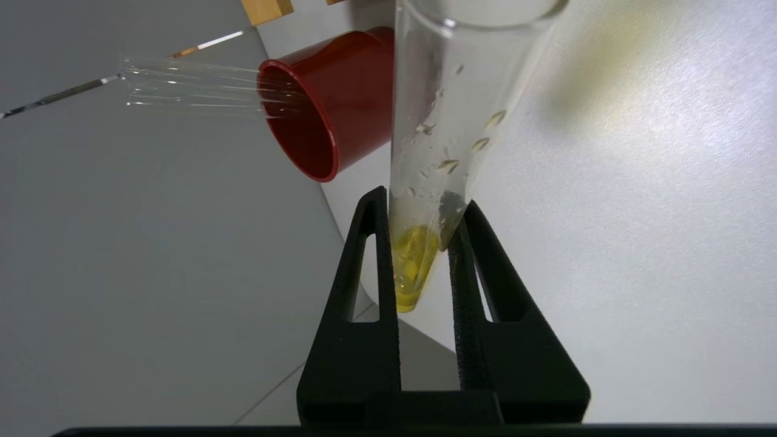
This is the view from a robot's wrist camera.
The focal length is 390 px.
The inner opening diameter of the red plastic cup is 3 inches.
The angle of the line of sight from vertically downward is 62 deg.
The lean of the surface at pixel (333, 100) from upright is 7 deg.
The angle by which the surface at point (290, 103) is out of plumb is 21 deg.
